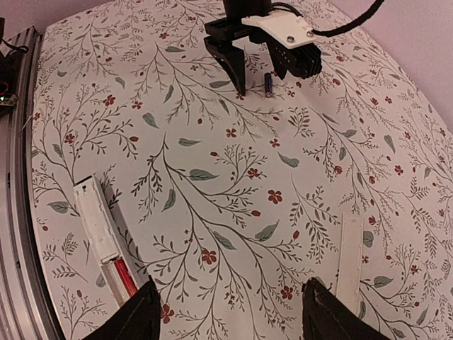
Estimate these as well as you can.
Question: The gripper needs to line up with the white strip at pixel (350,272); what side-to-side move does that take? I need it in inches. Answer in JSON. Use signs: + is right.
Answer: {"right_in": 5.3}

Question: Along the viewing direction, how far away is the white strip at pixel (350,272)? I need it in inches. Answer in JSON.
Answer: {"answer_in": 9.0}

Question: The gripper must shift which way to line up with the dark blue-black battery, left or right? Answer in JSON.
Answer: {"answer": "right"}

Question: which way in the cam pic up or down so the jaws face the dark blue-black battery
Answer in JSON.
Answer: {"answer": "up"}

